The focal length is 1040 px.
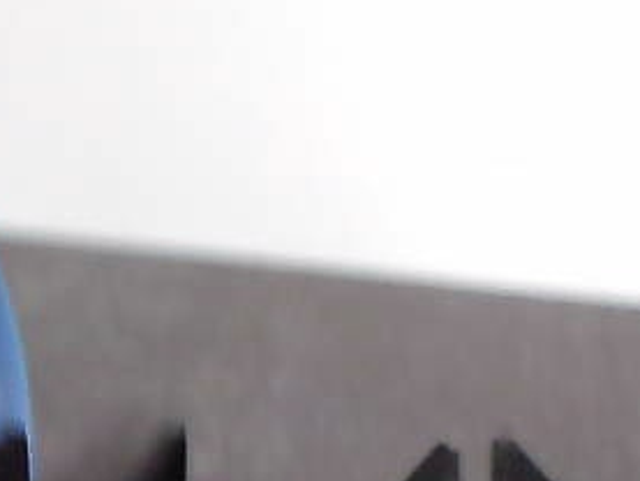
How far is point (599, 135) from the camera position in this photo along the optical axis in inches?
27.14

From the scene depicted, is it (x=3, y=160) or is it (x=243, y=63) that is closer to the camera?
(x=243, y=63)

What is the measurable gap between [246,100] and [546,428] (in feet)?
1.049

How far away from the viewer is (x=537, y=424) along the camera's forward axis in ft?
1.793

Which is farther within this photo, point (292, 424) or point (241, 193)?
point (241, 193)

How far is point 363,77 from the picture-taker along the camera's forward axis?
2.320 feet

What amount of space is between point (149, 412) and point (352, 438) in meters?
0.103

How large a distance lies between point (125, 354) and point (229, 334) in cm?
6.6

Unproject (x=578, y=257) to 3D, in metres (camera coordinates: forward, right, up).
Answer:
(0.724, 0.183, -0.013)

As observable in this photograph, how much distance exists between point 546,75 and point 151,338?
0.303 metres

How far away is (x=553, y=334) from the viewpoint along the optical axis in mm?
676

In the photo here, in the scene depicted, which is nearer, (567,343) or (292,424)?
(292,424)

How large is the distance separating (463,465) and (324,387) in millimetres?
105

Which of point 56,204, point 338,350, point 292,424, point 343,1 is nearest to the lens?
point 292,424

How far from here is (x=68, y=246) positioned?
0.783 m

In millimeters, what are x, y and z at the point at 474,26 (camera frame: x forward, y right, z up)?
(678, 101, 141)

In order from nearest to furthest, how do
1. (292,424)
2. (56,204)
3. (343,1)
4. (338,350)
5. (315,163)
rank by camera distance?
(292,424), (338,350), (343,1), (315,163), (56,204)

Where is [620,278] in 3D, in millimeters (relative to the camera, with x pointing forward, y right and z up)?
(722, 213, -28)

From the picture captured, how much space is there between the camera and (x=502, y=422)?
0.548m

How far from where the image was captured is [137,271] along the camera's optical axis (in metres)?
0.740

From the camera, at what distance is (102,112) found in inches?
29.71

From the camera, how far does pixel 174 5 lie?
715 mm

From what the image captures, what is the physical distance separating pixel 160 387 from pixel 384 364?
12.9 centimetres
